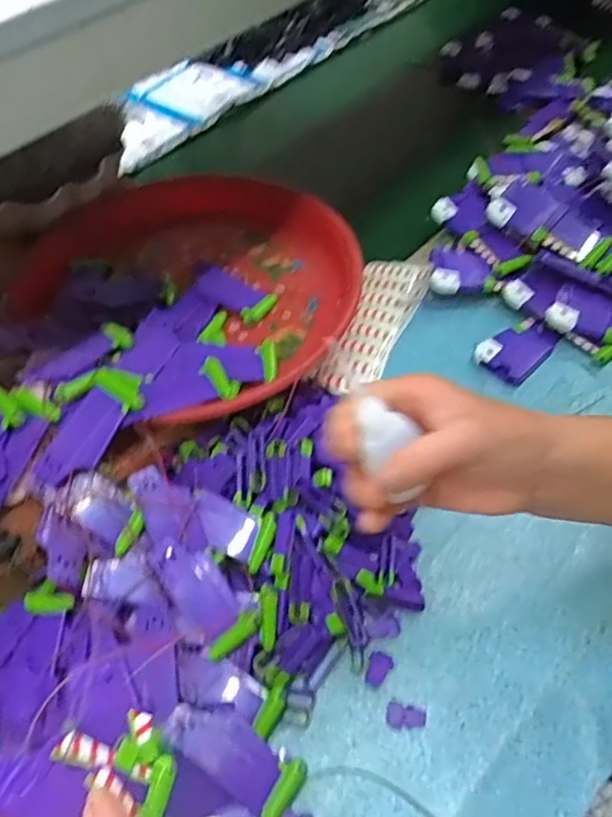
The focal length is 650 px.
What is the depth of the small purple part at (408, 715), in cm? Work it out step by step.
Edges: (385, 712), (425, 723)
Actual span ≈ 2.8 cm
Apparent span = √((425 - 385)² + (723 - 712)²) = 41 px
Depth = focal length · actual span / apparent span = 650 · 2.8 / 41 = 44.4 cm
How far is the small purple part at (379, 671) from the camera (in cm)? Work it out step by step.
Edges: (385, 653), (370, 686)
Actual span ≈ 2.6 cm
Apparent span = √((385 - 370)² + (686 - 653)²) = 36 px
Depth = focal length · actual span / apparent span = 650 · 2.6 / 36 = 46.9 cm
